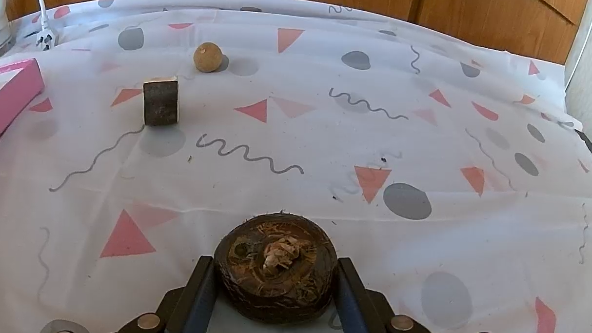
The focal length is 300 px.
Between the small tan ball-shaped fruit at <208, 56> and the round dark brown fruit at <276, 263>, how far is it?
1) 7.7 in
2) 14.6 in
1)
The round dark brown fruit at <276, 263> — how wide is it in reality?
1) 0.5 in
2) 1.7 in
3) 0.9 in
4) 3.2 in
2)
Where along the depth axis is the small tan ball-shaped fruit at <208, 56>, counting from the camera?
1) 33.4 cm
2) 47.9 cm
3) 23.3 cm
3)
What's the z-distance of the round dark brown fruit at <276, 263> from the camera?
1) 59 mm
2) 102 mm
2)
